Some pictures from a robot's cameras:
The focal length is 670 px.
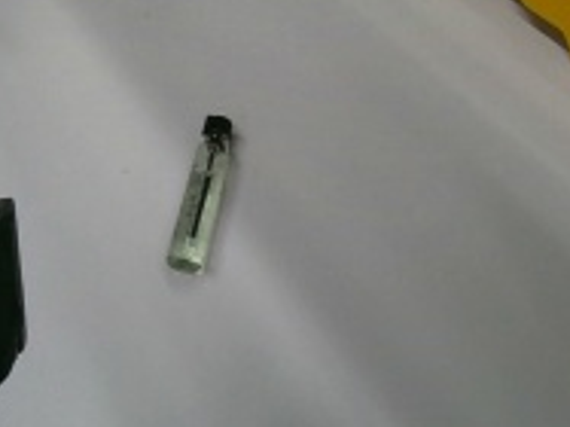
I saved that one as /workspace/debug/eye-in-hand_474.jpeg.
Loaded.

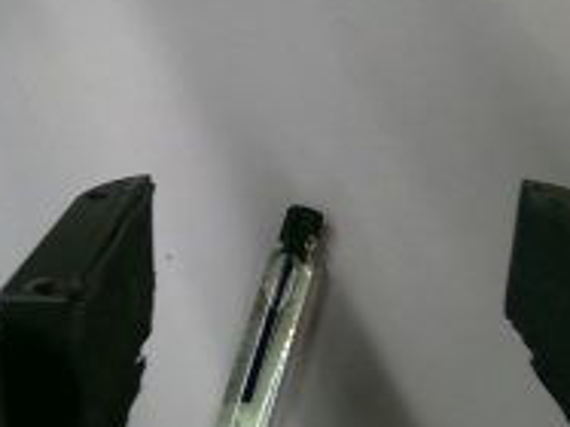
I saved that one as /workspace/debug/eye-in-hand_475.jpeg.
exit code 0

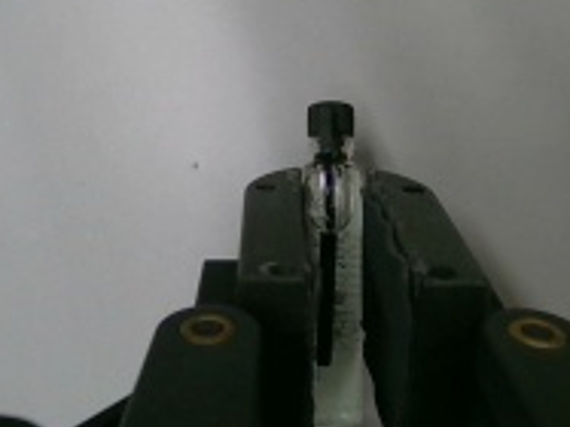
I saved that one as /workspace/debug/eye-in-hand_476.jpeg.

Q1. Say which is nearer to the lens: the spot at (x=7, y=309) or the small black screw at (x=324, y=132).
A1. the small black screw at (x=324, y=132)

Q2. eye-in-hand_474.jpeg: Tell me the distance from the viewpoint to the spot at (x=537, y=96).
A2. about 21.2cm

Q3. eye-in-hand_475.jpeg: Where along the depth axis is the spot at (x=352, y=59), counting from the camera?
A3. about 16.6cm

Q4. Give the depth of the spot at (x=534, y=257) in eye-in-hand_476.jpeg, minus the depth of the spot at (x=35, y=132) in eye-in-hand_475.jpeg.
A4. -4.7cm

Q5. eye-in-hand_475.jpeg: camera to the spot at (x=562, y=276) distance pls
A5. about 8.7cm

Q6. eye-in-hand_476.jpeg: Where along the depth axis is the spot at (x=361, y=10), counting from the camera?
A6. about 13.4cm

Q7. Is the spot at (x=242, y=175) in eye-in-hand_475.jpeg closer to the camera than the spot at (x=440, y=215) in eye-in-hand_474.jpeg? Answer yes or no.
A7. yes

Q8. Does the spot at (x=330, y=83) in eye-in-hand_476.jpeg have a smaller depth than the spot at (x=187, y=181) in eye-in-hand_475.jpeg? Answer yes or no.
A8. yes

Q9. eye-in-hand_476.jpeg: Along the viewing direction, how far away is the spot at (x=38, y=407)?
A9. about 12.0cm

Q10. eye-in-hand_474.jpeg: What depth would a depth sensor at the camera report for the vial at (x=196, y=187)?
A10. about 19.5cm

